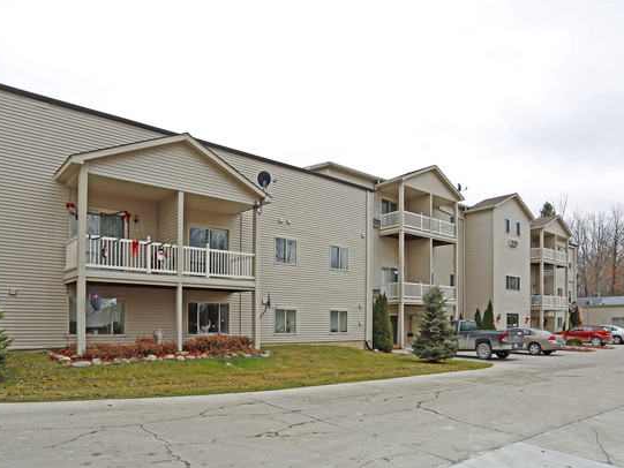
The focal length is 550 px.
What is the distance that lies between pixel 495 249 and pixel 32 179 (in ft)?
103

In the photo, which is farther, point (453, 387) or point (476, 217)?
point (476, 217)

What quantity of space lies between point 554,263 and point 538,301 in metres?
3.87

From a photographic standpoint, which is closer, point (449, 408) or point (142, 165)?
point (449, 408)

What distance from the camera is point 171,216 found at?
19165 millimetres

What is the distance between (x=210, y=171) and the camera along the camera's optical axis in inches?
756

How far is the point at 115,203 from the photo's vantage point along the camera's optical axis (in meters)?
18.8

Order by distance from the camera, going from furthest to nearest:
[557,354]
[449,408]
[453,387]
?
[557,354], [453,387], [449,408]

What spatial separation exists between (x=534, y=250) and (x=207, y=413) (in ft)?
134

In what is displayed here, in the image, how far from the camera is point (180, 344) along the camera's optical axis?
17.4 meters

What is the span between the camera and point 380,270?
31198mm

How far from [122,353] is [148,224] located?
17.3 feet

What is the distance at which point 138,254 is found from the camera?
17516 millimetres

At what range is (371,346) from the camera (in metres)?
27.1

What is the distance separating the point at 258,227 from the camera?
2024cm

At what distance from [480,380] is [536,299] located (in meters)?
31.9

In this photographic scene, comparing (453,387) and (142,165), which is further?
(142,165)

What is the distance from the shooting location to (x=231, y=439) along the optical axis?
26.2 feet

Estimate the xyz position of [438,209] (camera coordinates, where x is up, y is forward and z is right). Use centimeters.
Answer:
(161, 3586, 826)

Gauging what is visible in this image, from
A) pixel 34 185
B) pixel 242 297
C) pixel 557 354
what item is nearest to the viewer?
pixel 34 185

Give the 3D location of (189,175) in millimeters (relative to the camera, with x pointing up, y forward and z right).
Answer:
(1952, 18653, -4092)

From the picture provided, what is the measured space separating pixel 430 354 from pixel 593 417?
10494 mm

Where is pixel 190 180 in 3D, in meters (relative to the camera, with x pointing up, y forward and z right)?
(1.80, 18.65, -4.05)
